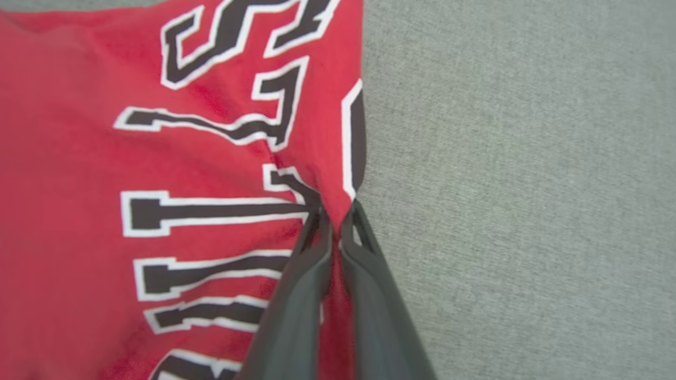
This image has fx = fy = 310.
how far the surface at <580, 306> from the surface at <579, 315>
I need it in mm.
5 millimetres
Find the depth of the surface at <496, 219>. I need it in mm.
155 millimetres
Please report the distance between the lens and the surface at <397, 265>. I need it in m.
0.140 metres
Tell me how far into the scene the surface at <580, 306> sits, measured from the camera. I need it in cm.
16.0 centimetres
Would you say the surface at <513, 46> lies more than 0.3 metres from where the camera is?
nope
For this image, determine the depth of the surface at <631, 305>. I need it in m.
0.168 metres
